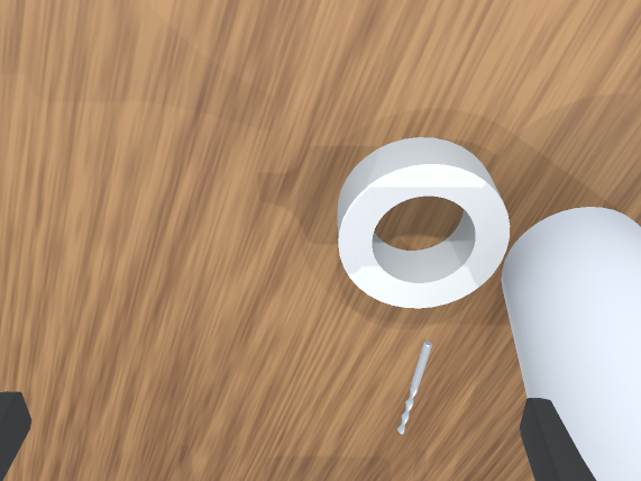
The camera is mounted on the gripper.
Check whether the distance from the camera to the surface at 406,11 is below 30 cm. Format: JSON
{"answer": true}
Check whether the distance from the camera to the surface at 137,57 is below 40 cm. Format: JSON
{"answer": true}
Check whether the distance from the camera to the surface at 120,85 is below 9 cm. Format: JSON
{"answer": false}
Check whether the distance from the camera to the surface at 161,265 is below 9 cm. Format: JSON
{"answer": false}
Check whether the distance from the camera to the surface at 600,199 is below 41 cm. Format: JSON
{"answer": true}
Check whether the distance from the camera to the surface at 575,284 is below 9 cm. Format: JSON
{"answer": false}
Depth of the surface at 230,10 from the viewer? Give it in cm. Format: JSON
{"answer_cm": 17.1}
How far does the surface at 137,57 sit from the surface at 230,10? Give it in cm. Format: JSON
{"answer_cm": 3.1}
